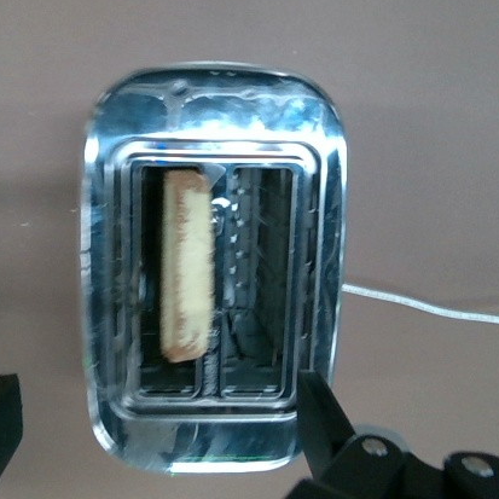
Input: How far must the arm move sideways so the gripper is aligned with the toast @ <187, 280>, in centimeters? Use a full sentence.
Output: With respect to the gripper tips, the lateral displacement of the toast @ <187, 280> is 1.0 cm right.
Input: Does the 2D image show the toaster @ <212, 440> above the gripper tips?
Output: No.
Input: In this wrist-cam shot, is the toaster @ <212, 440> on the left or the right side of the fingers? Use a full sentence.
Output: Compared with the jaws, the toaster @ <212, 440> is off to the right.
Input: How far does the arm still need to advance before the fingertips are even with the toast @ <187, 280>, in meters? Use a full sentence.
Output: Moving straight along its axis, the tool tip reaches the level of the toast @ <187, 280> after 0.071 m.
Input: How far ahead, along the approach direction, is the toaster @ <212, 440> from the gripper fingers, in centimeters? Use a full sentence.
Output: The gripper's remaining advance to be level with the toaster @ <212, 440> is 11.2 cm.
